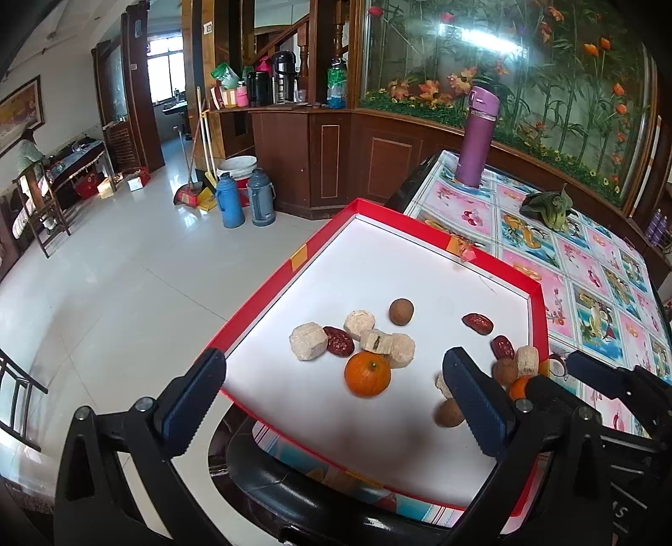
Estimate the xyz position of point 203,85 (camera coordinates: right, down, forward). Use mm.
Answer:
(-940, -1386, 1313)

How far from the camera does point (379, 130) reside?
4.045 feet

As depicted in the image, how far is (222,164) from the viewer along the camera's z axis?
163.3cm

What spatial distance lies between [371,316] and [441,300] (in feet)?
0.289

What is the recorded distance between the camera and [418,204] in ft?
1.237

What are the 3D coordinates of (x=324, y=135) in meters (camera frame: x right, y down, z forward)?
(-0.050, -0.794, 1.298)

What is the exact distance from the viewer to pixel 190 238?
152.6 cm

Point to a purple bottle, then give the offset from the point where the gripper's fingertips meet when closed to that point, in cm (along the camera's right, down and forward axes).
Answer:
(479,139), offset (30.1, -31.8, 28.4)

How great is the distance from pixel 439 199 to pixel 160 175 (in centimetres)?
322.0

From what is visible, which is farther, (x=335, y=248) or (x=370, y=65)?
(x=370, y=65)

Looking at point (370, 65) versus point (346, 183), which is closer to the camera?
point (370, 65)

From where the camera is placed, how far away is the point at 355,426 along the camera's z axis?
0.518 feet

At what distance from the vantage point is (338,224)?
28.9 cm

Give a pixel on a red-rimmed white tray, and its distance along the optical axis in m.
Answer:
(269, 290), 0.212 m

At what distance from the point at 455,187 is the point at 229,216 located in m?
1.427

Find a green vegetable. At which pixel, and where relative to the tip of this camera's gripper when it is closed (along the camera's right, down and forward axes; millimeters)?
[550, 208], offset (445, -175, 244)

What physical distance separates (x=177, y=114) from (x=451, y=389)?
4699mm

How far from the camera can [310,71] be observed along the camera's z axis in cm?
111.9

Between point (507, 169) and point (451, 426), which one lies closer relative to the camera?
point (451, 426)

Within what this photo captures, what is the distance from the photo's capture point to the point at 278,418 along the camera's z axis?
0.520ft
